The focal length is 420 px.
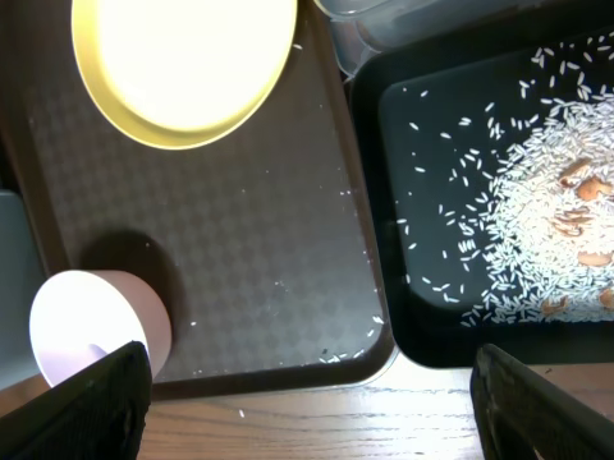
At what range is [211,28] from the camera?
11.79 inches

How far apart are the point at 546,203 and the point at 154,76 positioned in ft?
0.956

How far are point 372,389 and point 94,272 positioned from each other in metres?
0.227

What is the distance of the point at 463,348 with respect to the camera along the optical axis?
27.1 cm

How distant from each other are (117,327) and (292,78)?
25.9 cm

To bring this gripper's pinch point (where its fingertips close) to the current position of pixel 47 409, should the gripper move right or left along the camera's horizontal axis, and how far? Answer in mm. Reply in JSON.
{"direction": "left", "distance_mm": 43}

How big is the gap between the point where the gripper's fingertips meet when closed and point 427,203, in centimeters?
20.0

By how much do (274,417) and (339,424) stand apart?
55mm

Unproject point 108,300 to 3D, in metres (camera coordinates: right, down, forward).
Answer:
(-0.170, 0.061, 0.354)

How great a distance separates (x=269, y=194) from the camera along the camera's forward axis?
1.002 feet

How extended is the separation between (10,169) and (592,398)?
19.73 inches

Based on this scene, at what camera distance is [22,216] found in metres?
0.387

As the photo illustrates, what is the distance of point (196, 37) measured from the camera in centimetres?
30.5

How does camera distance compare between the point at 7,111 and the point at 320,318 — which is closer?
the point at 320,318

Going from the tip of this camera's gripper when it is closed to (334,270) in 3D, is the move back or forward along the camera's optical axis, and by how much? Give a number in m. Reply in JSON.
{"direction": "forward", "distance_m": 0.203}

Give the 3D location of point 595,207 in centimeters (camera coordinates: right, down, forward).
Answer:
(16.7, -1.3, 23.9)

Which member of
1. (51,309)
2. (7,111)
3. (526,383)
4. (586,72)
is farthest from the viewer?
(7,111)

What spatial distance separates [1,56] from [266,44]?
0.861 ft

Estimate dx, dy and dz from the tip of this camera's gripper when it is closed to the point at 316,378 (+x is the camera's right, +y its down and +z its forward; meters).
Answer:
(0.008, 0.078, 0.218)

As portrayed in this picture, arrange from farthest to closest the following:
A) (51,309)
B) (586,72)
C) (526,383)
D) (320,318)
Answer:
(51,309) → (320,318) → (586,72) → (526,383)

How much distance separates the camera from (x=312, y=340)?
312 mm

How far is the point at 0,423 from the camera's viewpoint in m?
0.063

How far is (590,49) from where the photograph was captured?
0.753 feet

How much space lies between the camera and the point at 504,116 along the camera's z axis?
249 mm

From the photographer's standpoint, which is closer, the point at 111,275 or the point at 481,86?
the point at 481,86

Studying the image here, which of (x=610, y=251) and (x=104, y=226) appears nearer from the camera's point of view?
(x=610, y=251)

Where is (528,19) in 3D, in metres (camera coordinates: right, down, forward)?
(0.124, -0.117, 0.229)
